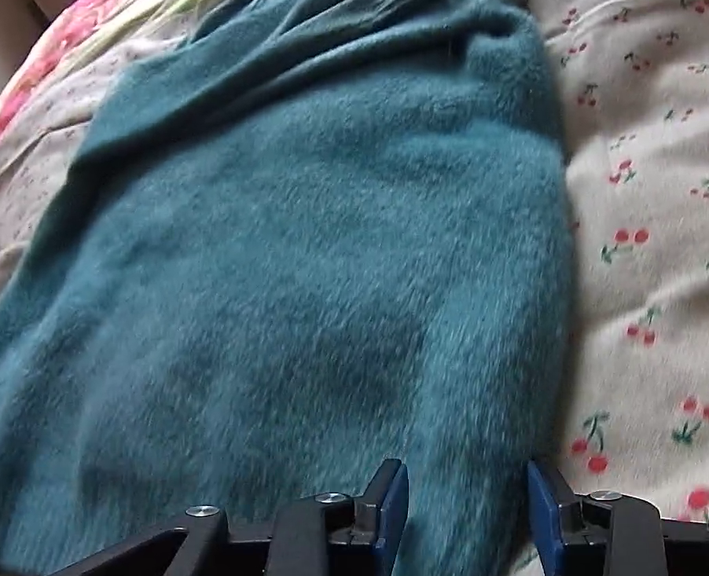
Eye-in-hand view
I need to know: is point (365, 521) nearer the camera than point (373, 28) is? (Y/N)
Y
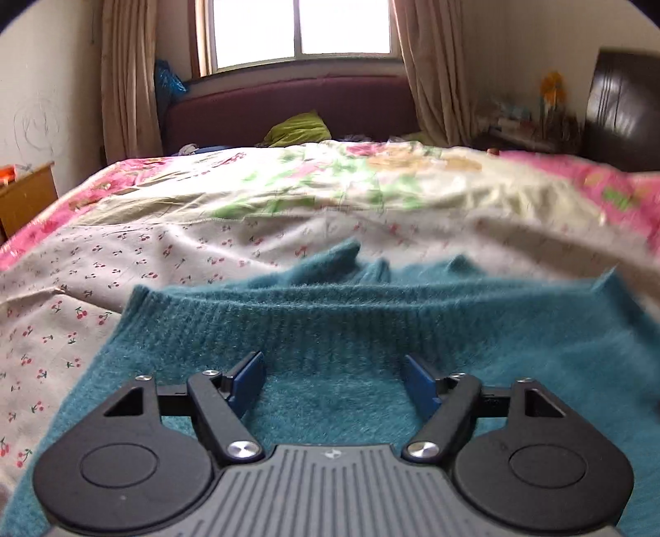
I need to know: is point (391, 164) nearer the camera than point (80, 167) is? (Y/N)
Y
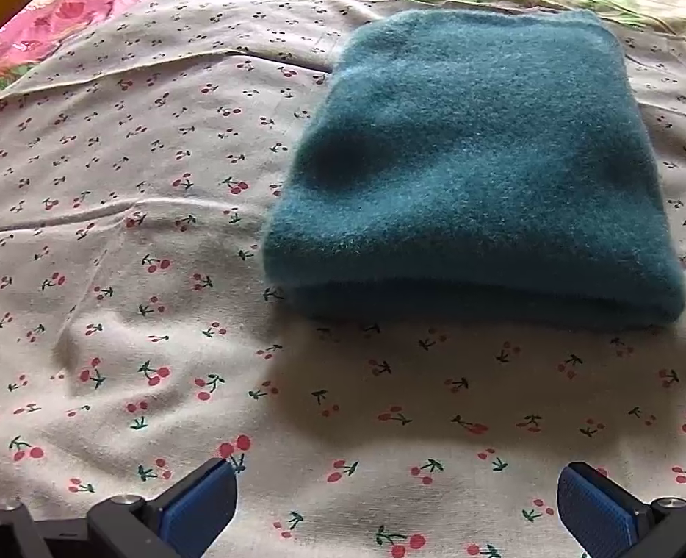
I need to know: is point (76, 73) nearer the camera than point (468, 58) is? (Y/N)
N
